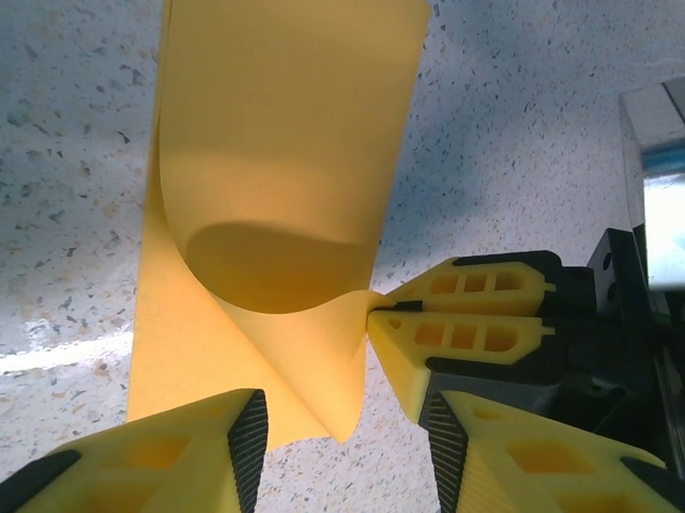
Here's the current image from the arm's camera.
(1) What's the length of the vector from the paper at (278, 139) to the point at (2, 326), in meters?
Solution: 0.091 m
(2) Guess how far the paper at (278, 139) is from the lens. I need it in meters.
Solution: 0.136 m
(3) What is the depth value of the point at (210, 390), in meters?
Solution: 0.150 m
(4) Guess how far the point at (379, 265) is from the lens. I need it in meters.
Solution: 0.192 m
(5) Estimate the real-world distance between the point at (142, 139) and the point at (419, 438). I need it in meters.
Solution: 0.254 m
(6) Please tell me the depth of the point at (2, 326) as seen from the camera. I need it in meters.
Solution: 0.101 m
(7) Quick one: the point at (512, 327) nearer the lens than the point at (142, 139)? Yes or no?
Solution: no
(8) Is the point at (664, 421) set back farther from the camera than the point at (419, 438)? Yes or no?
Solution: no
